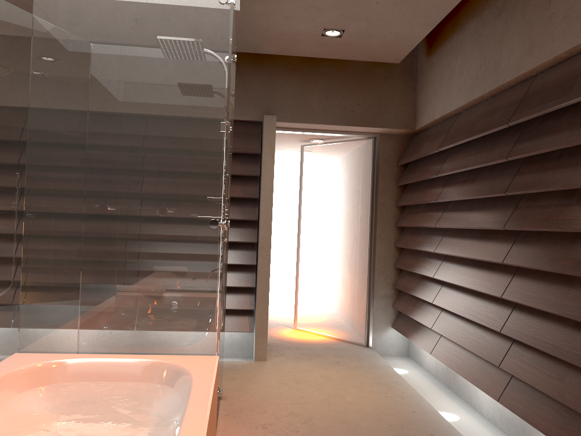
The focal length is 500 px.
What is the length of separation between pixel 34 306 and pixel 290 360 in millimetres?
2341

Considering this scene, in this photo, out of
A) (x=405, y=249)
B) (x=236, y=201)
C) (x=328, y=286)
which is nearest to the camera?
(x=236, y=201)

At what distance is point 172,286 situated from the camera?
7.64 ft

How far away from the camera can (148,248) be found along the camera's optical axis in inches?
91.3

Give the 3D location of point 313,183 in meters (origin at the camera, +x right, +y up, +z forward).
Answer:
(0.24, 0.36, 5.25)

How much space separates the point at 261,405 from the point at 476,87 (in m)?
2.47

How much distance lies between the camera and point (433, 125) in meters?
4.26

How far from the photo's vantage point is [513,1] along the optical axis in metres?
2.90

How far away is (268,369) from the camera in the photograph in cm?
385

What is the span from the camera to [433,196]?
12.6 ft

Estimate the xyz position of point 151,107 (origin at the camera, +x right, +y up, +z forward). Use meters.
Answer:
(-0.64, 0.51, 2.32)

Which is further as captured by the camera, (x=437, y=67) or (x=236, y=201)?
(x=236, y=201)

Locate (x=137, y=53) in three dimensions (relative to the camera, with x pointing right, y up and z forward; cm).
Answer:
(-71, 76, 232)

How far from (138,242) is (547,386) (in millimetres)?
2005

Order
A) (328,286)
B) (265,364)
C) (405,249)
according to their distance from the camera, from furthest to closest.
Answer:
(328,286) → (405,249) → (265,364)

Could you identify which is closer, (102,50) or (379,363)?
(102,50)

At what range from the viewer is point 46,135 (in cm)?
228

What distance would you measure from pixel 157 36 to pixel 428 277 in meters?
2.77

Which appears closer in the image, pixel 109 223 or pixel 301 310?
pixel 109 223

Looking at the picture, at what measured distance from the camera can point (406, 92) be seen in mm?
4477

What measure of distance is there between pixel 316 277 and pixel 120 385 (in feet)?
10.6

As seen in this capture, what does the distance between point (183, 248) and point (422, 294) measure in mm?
2288

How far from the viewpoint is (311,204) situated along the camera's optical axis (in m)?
5.26
